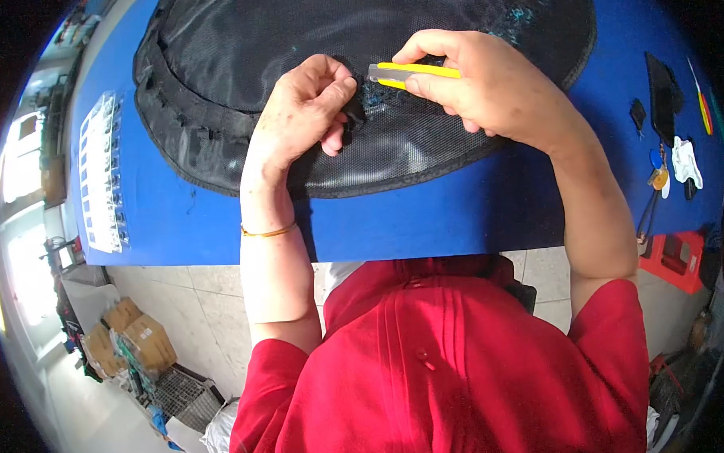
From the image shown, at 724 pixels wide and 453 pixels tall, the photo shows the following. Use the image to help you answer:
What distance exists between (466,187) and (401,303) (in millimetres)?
137

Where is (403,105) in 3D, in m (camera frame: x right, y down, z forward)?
(0.042, -0.126, 0.229)

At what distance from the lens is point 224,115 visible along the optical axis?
0.890ft

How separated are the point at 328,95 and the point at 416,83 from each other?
7.8cm

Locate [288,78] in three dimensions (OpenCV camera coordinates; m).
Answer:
(-0.065, -0.131, 0.181)

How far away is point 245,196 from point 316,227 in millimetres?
100

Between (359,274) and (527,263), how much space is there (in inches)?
35.27

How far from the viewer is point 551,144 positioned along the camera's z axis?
11.6cm

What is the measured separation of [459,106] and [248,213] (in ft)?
0.697

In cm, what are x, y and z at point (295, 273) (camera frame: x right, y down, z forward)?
(-7.8, 5.4, 27.4)

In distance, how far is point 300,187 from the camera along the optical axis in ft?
0.913

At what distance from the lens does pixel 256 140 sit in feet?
0.643

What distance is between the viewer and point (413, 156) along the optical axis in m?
0.244

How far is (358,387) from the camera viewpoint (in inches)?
6.30

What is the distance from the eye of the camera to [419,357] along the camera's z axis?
0.563 feet

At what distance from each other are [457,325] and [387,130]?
20.1cm

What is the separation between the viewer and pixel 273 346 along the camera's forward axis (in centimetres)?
25.4

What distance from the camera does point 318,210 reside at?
0.940ft
